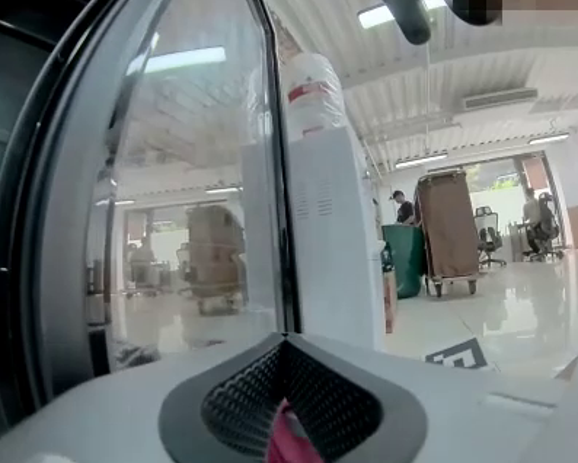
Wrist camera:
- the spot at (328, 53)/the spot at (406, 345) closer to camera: spot at (406, 345)
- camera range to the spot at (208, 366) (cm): 7.7
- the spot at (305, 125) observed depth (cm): 78.3
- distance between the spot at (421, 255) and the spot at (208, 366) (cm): 223.6
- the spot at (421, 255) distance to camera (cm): 189.7
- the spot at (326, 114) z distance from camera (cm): 75.5
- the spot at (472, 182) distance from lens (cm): 397.8
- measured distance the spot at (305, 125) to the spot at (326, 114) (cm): 9.3
